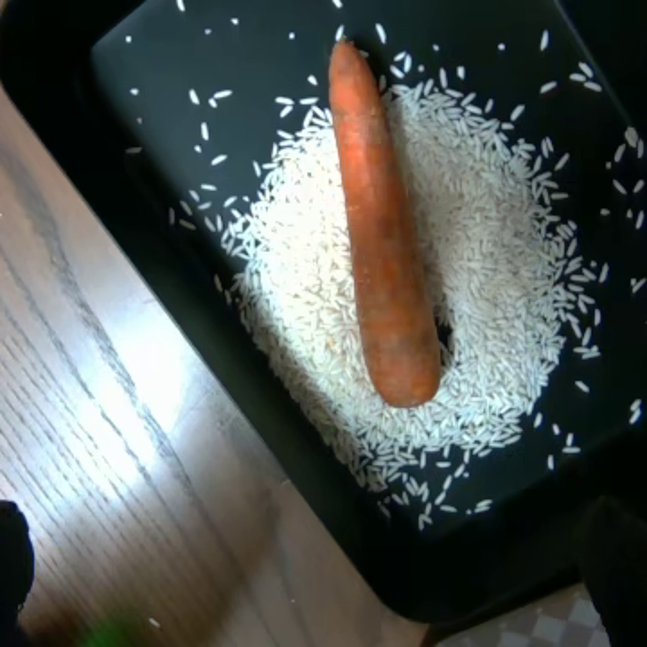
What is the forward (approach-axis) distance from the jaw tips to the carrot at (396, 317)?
120 mm
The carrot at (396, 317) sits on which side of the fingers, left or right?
Right
